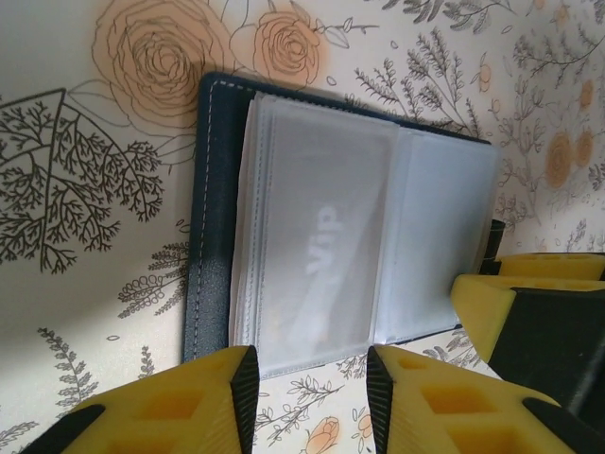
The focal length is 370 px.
Distance (the surface at (493, 155), the pale credit card located at (326, 256)):
120 millimeters
range to the pale credit card located at (326, 256):
138 millimeters
the surface at (233, 406) z distance from camera:
70 millimeters
the surface at (333, 143) vs the surface at (31, 308) depth delta:
37 millimeters
